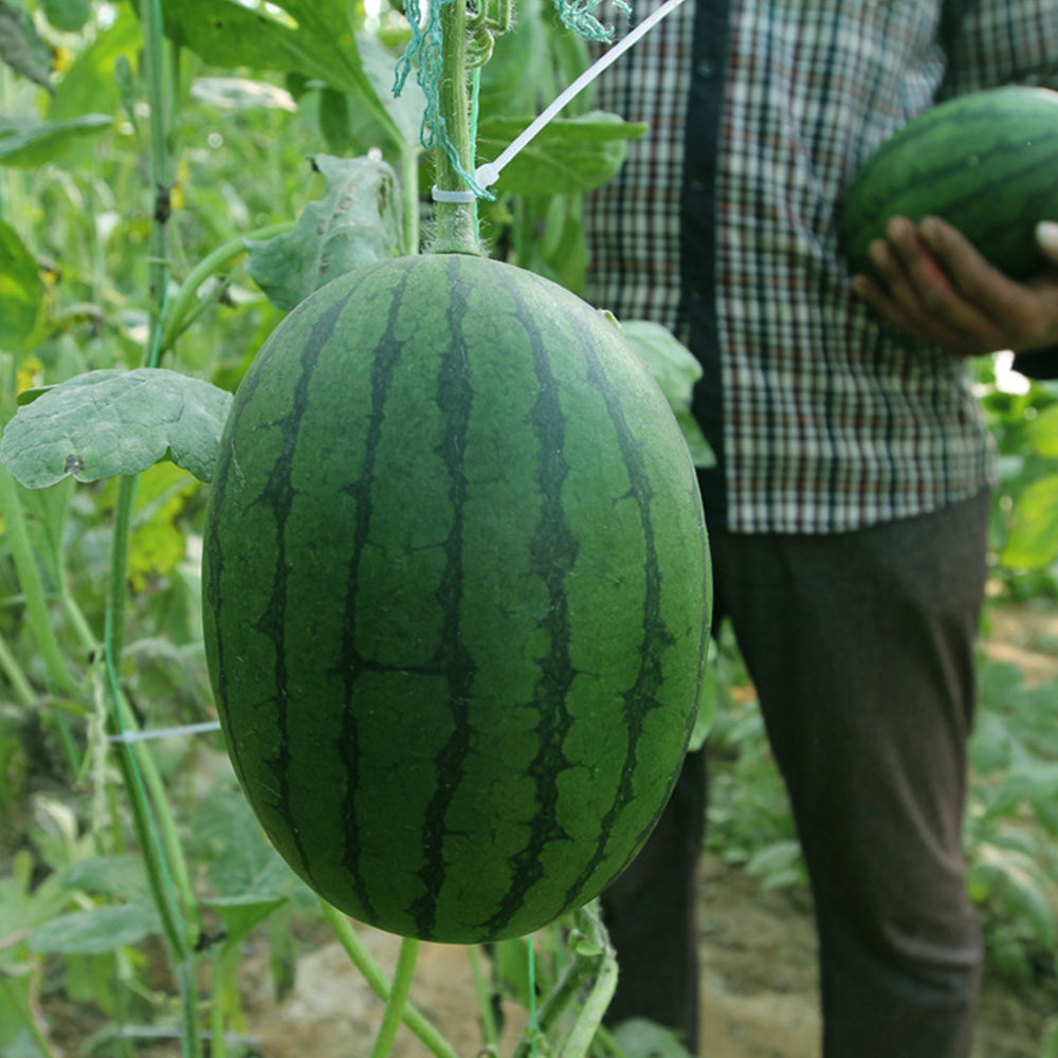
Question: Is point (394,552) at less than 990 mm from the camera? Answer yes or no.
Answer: yes

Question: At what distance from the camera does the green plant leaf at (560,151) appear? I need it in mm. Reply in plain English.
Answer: I'd estimate 700 mm.

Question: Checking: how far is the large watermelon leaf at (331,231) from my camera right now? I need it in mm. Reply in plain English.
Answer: 618 mm from the camera.

